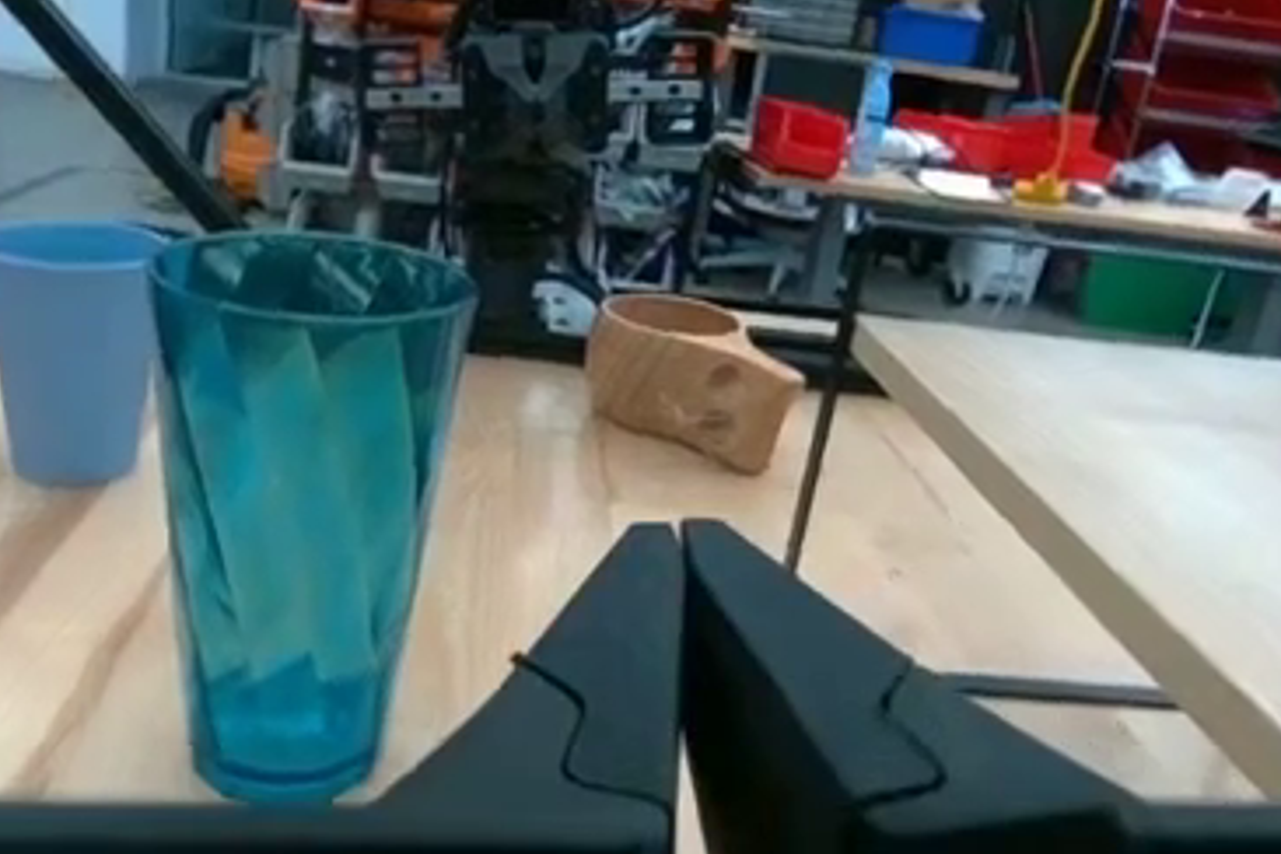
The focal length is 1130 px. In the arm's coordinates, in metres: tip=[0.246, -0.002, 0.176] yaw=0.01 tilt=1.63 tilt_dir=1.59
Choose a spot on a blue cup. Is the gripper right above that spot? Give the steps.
Blue cup: pixel (92, 390)
Going straight down, the gripper lands: below the image
Offset right in the image ≈ -0.204 m
Offset up in the image ≈ 0.369 m
Image right, in the arm's axes = (cos(yaw), sin(yaw)) = (cos(0.01), sin(0.01)) = (1.000, 0.010)
Image up, in the arm's axes = (-sin(yaw), cos(yaw)) = (-0.010, 1.000)
Move = offset right · image right + offset up · image up = -0.204 · (1.000, 0.010) + 0.369 · (-0.010, 1.000) = (-0.208, 0.367) m
New position = tip + move = (0.246, -0.002) + (-0.208, 0.367) = (0.038, 0.365) m
Length of the move = √((-0.208)² + 0.367²) = 0.422 m
Lined up (within 0.02 m)? 0.422 ≥ 0.02, so no
